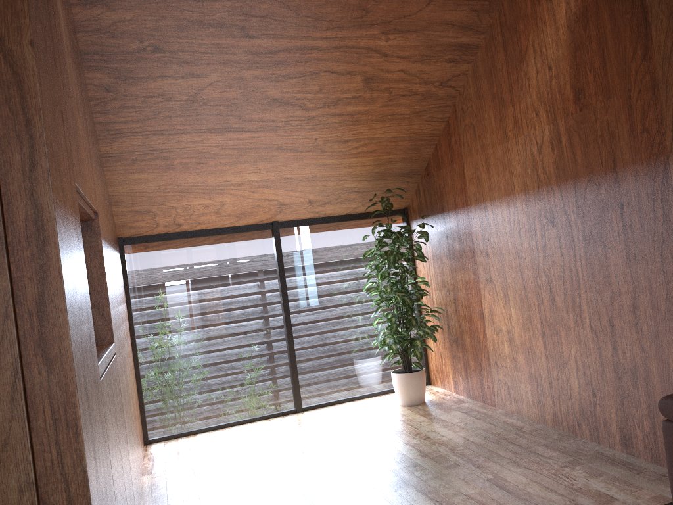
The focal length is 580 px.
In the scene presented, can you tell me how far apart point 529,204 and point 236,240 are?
7.56 feet

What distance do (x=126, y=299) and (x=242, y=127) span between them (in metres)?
1.61

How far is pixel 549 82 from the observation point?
3177mm

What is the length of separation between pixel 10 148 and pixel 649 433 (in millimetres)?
2900

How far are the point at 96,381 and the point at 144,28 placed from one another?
6.35 ft

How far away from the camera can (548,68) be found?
125 inches

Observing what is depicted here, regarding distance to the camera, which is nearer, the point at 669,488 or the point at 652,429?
the point at 669,488

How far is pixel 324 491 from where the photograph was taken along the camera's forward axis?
300 cm

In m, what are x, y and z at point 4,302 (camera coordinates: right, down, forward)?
(-0.85, 0.12, 1.46)

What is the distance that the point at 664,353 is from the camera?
267cm

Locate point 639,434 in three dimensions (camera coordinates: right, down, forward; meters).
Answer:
(1.45, 0.88, 2.87)

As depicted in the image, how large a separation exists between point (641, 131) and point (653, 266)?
0.62 metres

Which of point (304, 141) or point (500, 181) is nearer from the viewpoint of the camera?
point (500, 181)

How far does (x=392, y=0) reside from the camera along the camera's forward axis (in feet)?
10.8

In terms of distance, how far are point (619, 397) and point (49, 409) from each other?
2635 millimetres

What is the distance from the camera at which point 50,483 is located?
4.81 ft

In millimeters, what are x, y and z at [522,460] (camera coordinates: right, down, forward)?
(927, 1077, 3068)

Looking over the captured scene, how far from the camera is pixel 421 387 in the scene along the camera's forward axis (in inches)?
176

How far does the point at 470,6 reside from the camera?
11.4 feet

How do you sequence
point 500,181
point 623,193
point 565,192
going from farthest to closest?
point 500,181 → point 565,192 → point 623,193

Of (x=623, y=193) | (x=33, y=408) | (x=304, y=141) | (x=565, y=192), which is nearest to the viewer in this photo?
(x=33, y=408)

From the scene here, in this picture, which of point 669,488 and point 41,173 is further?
point 669,488

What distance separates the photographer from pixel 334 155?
4253 mm
